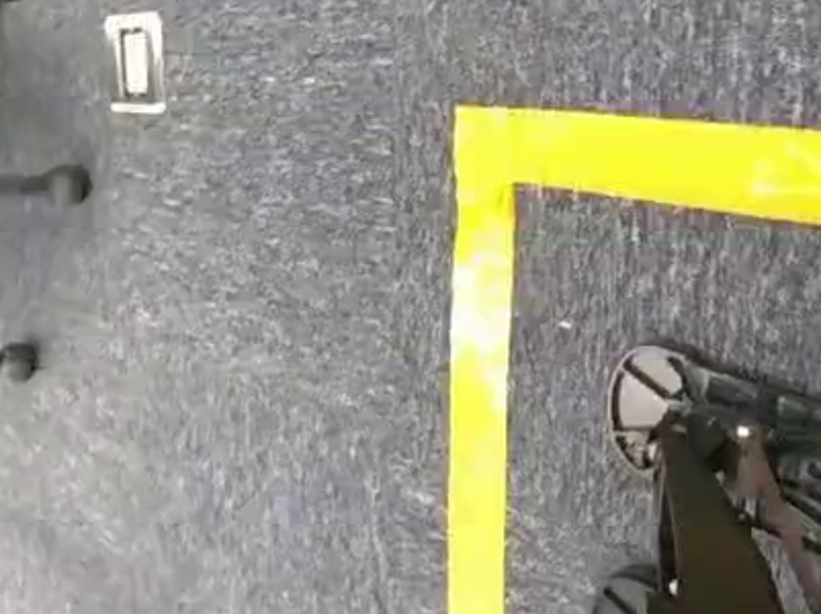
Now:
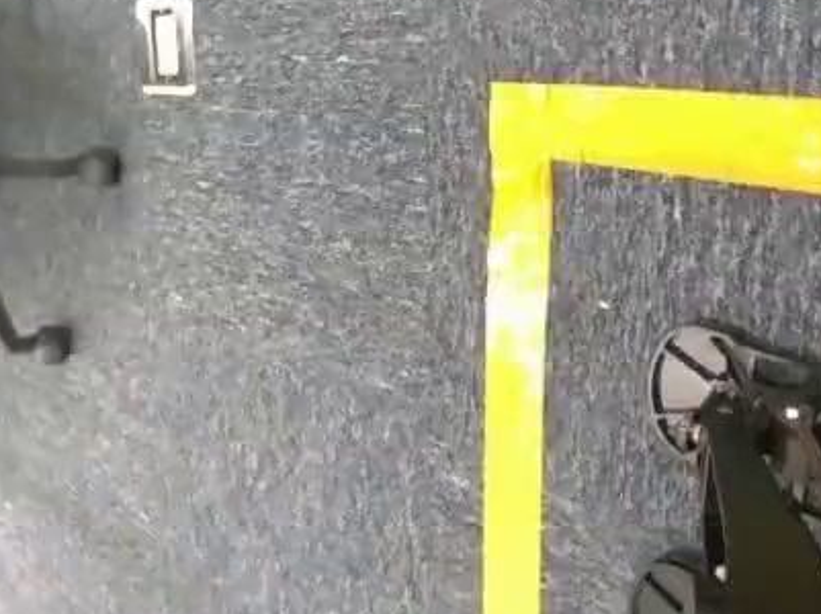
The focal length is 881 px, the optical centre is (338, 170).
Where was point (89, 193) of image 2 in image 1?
[56, 210]
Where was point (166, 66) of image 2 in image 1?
[135, 84]
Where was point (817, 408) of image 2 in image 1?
[767, 426]
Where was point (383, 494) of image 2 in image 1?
[350, 511]
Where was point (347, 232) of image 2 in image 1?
[314, 251]
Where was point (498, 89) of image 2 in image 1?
[462, 112]
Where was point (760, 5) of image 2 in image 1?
[713, 35]
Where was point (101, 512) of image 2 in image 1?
[67, 530]
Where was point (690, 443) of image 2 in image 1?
[647, 460]
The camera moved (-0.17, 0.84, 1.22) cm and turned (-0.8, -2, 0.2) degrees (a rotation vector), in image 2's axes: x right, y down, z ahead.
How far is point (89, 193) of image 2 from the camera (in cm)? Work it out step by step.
Match in image 1: (56, 210)
Lens distortion: small
Corrected for the turn = (56, 210) rotated by (0.8, 2, -0.2) degrees = (90, 198)
Disparity in y = 198 - 193 = 5 px, too small to triangulate
Depth ≈ 133.0 cm
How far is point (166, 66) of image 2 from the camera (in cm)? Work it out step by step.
Match in image 1: (135, 84)
Lens distortion: small
Corrected for the turn = (135, 84) rotated by (0.8, 2, -0.2) degrees = (167, 73)
Disparity in y = 73 - 66 = 7 px, too small to triangulate
Depth ≈ 112.7 cm
